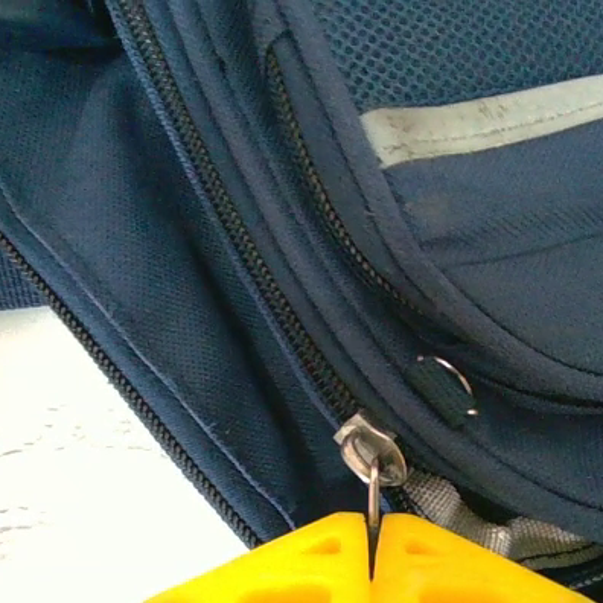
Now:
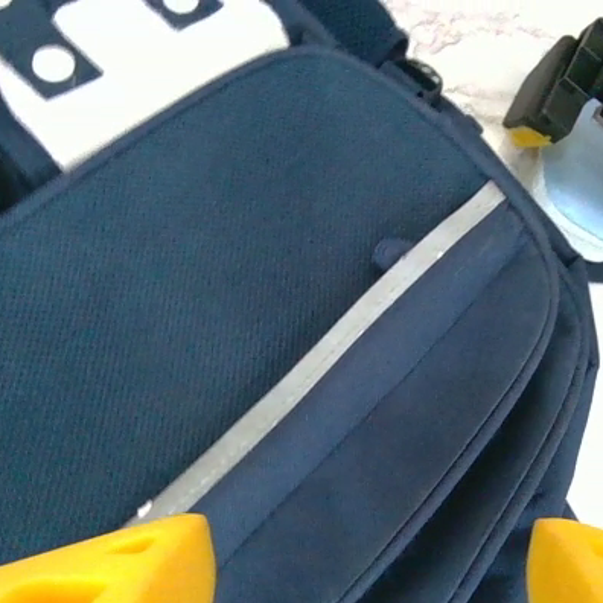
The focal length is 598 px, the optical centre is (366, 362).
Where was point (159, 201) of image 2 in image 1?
out of view
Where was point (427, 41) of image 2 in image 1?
out of view
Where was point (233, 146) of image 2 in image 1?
out of view
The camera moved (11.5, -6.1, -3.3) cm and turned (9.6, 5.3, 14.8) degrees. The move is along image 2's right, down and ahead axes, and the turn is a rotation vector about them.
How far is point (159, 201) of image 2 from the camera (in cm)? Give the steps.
Match in image 1: out of view, so can't triangulate
Depth ≈ 19.8 cm
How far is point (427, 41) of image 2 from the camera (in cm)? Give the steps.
Match in image 1: out of view, so can't triangulate
Depth ≈ 42.2 cm
